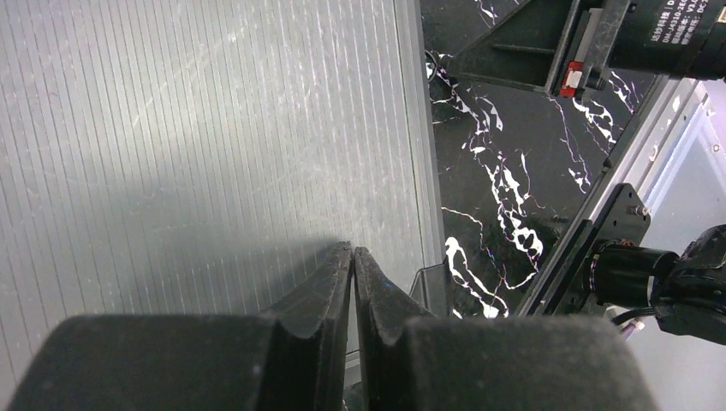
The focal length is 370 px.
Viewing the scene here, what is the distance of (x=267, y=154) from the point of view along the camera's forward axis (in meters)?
0.134

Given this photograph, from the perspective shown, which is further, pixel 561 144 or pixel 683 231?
pixel 683 231

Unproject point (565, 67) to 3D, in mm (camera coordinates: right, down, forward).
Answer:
(124, -84, 218)

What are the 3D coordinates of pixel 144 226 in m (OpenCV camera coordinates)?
(-0.070, 0.006, 0.121)

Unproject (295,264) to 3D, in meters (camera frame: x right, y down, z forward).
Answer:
(-0.023, 0.021, 0.140)

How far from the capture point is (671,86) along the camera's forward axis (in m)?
0.443

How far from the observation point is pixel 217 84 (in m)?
0.126

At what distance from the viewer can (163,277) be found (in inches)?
4.89

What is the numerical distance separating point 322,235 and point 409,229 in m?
0.040

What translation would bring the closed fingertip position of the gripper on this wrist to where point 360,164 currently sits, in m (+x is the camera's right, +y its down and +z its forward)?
(0.004, -0.036, 0.001)

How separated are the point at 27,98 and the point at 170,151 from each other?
0.129 ft

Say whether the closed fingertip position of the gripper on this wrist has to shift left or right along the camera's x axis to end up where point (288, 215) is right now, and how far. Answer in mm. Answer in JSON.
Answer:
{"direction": "left", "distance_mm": 23}

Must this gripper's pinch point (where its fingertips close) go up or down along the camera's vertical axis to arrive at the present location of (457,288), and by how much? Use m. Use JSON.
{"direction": "down", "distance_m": 0.048}

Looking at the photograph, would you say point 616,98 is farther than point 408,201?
Yes

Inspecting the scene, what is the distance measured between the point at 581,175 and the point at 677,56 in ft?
0.636

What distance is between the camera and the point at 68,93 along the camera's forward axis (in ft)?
0.361

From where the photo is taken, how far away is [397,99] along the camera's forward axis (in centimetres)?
15.8

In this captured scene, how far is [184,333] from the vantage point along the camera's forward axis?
0.106 feet

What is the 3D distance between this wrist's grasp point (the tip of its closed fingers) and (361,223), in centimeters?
1.3

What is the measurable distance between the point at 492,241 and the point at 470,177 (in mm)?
61

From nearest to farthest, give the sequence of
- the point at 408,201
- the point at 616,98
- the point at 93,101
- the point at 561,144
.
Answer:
the point at 93,101, the point at 408,201, the point at 561,144, the point at 616,98

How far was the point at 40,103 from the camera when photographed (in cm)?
10.7

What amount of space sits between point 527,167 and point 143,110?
0.317 meters

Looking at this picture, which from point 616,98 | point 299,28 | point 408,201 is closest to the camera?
point 299,28

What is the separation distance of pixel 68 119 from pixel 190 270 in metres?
0.059

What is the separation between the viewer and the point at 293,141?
0.453 ft

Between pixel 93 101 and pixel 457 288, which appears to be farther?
pixel 457 288
